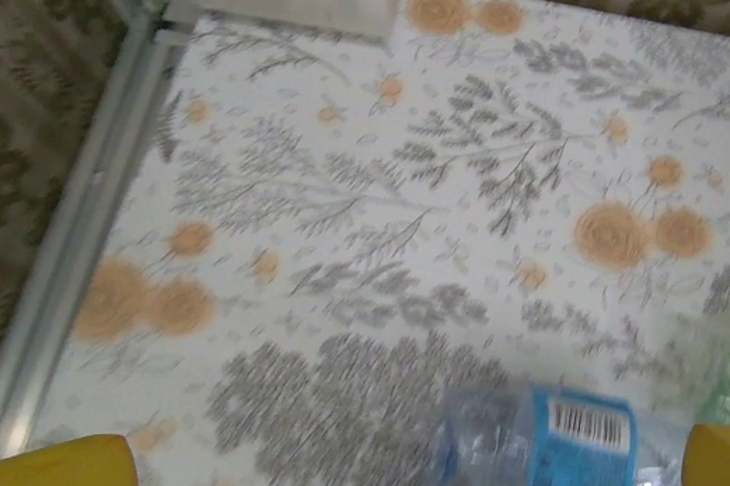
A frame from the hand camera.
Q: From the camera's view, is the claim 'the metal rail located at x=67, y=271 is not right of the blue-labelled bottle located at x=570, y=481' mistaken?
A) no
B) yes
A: A)
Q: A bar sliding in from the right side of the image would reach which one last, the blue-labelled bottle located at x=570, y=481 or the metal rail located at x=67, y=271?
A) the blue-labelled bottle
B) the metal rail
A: B)
